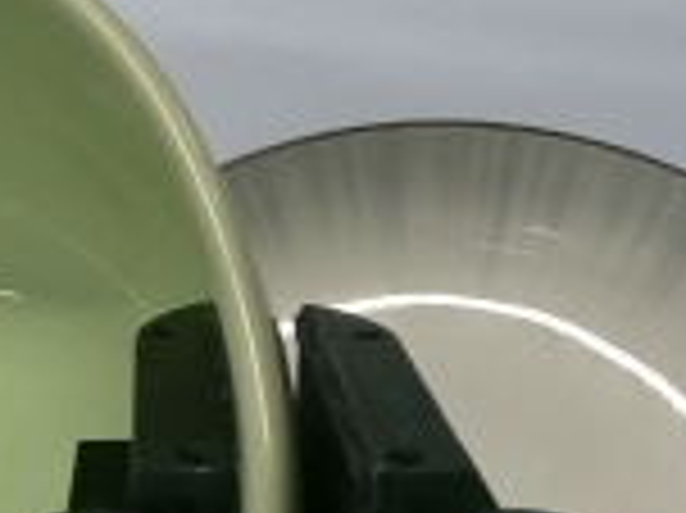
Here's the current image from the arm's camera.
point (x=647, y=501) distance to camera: 7.3 inches.
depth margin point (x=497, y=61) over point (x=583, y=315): 1.8 inches.
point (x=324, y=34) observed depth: 9.8 inches.
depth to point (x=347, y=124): 9.3 inches.
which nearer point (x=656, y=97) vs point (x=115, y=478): Point (x=115, y=478).
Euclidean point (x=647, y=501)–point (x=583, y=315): 1.4 inches.
